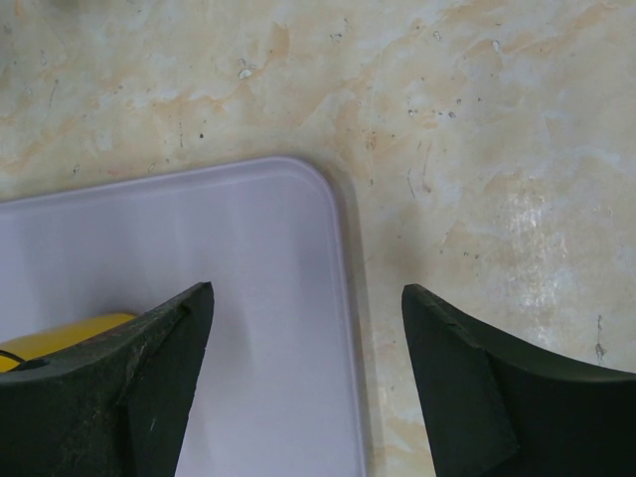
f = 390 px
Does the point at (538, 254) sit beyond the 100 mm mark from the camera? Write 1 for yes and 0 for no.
1

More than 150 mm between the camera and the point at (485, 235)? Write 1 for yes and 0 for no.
1

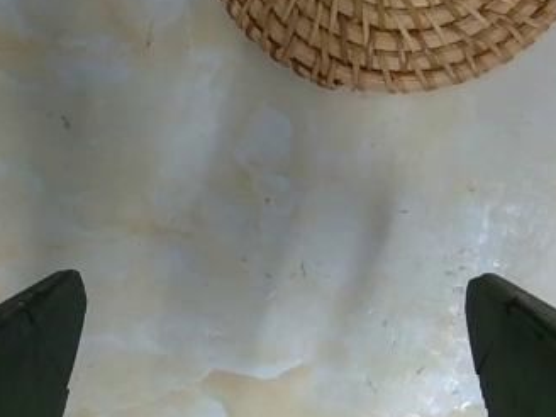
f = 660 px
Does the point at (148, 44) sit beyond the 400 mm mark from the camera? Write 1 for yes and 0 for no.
0

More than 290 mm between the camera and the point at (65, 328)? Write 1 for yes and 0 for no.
0

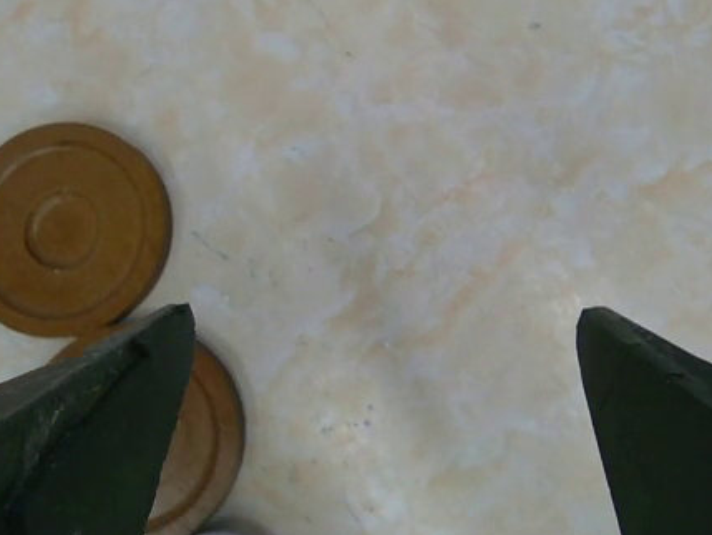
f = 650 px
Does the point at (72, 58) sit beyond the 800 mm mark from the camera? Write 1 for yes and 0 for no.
0

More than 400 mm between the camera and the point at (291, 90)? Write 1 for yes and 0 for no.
0

